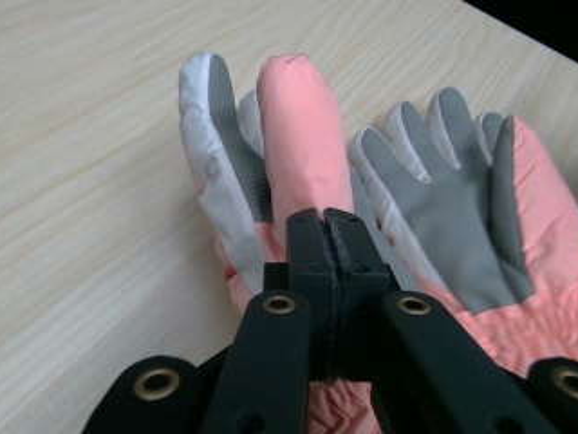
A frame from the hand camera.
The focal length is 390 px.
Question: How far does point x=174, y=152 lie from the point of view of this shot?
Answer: approx. 22.9 centimeters

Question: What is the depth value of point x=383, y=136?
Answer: approx. 25.7 centimeters

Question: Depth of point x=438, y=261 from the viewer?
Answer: approx. 19.8 centimeters

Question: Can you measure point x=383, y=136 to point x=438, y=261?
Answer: approx. 9.6 centimeters

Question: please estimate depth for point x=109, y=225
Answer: approx. 19.7 centimeters

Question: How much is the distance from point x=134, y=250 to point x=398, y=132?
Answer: approx. 16.8 centimeters

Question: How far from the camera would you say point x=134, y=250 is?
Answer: approx. 19.2 centimeters

